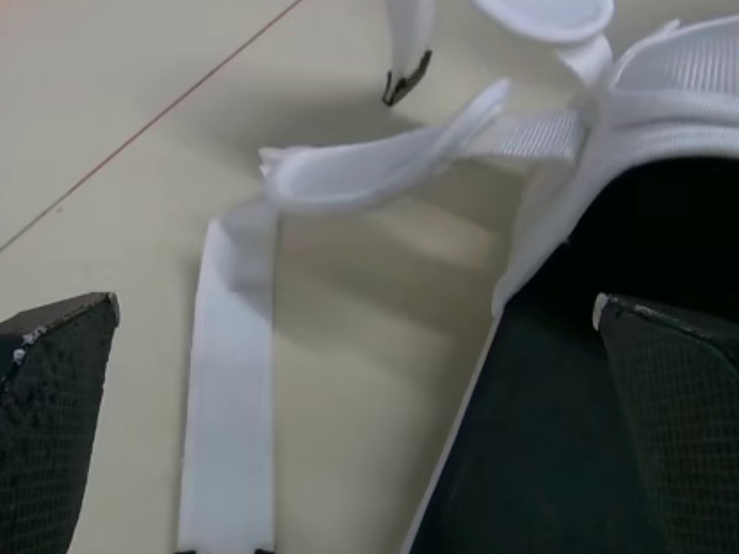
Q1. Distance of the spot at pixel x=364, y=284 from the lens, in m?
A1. 0.213 meters

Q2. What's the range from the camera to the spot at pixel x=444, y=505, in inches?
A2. 5.9 inches

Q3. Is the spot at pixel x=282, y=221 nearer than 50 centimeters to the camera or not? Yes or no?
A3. yes

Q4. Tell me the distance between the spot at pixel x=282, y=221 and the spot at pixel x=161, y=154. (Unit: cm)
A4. 7.4 centimeters

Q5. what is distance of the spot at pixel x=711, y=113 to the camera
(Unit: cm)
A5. 13.1 centimeters

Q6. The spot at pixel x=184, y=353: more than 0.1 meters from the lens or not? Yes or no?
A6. yes

